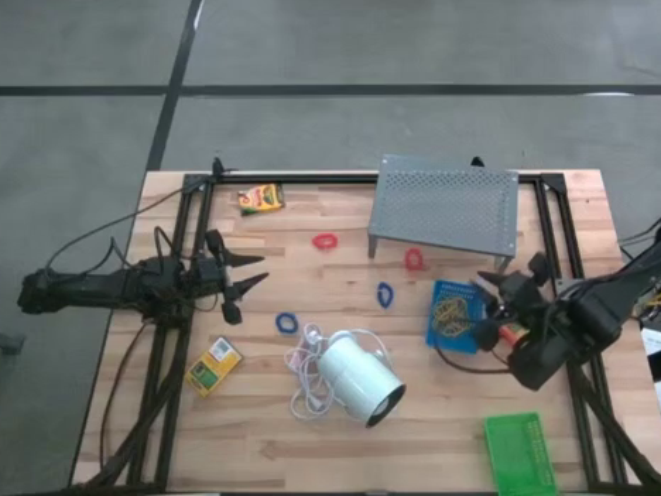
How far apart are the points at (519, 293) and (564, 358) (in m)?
0.11
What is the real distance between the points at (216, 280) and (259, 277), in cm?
9.6
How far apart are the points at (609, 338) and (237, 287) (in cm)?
63.3
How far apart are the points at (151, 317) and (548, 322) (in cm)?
74.0
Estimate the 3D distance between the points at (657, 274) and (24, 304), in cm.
111.0
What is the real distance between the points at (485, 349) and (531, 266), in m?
0.16
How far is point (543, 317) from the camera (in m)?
0.70
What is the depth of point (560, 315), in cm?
69.2
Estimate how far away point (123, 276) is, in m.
0.85
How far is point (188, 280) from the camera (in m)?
0.85
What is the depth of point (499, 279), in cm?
77.5
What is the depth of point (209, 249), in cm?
88.0
